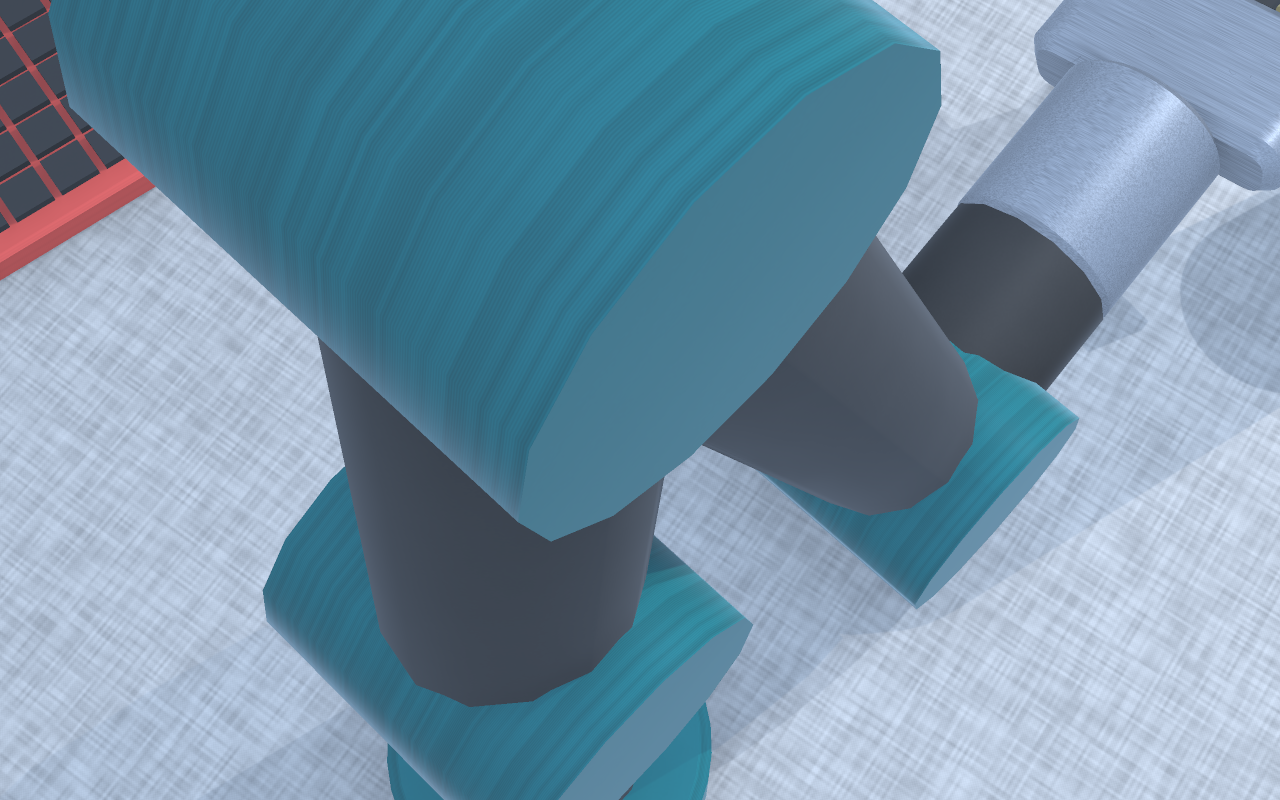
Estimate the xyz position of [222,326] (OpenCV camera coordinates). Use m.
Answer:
(-0.154, -0.027, 0.632)

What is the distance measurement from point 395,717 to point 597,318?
0.22 metres

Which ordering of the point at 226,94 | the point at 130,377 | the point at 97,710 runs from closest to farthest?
the point at 226,94
the point at 97,710
the point at 130,377

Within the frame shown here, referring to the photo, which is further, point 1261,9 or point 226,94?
point 1261,9

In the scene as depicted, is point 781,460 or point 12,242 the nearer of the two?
point 781,460

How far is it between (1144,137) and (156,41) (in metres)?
0.40

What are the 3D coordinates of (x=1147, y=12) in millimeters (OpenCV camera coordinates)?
(168, -128, 567)

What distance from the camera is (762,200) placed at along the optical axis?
0.19 meters

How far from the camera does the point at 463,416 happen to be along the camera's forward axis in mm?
197

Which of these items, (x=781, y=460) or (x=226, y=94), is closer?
(x=226, y=94)

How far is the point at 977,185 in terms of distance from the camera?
0.55 metres

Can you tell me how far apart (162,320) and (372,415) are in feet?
1.32

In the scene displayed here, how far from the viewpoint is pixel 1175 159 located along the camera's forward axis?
538mm

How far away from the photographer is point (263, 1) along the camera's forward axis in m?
0.19

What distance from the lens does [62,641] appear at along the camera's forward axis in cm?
58.7

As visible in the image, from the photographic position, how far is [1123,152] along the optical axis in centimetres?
53.4

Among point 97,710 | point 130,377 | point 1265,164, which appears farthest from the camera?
point 130,377

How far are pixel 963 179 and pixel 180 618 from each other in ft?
1.08

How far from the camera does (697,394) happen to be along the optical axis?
228 mm

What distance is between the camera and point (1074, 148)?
53.6 cm

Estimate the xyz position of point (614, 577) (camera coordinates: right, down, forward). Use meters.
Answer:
(-0.005, 0.033, 0.321)

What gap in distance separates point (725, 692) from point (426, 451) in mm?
339

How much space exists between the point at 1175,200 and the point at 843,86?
384 millimetres
